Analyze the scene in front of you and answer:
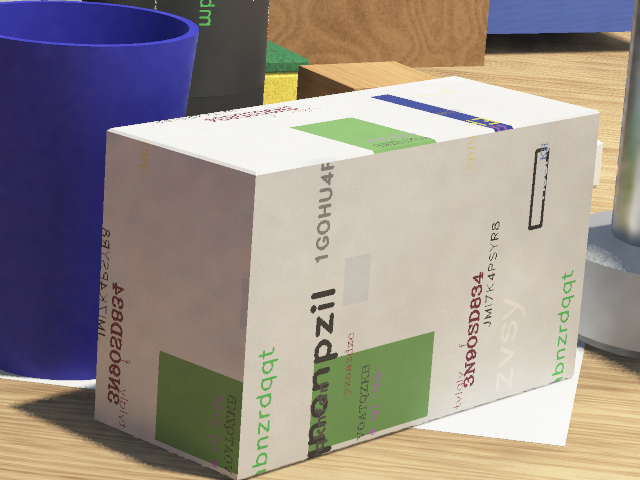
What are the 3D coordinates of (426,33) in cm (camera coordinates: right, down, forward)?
(5.8, -11.3, 127.1)

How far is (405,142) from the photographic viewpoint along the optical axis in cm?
68.5

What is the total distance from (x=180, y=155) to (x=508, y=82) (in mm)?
614

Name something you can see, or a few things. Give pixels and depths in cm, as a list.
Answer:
- cup [69,161]: 70.8 cm

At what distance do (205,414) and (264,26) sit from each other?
14.04 inches

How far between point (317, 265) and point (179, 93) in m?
0.091

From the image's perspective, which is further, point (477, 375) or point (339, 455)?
point (477, 375)

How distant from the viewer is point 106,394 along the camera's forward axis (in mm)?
695

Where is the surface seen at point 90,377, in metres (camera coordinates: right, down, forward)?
(-0.073, 0.044, 0.737)

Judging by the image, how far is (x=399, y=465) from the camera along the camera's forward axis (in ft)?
2.241

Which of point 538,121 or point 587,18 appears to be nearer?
point 538,121

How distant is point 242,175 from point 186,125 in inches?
2.07

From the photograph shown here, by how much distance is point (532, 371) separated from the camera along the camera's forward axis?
754 mm

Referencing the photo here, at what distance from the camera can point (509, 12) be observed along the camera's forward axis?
4.316 feet

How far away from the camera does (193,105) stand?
3.187ft

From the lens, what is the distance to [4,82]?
704 millimetres

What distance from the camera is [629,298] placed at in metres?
0.788

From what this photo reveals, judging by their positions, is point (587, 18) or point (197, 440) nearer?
point (197, 440)
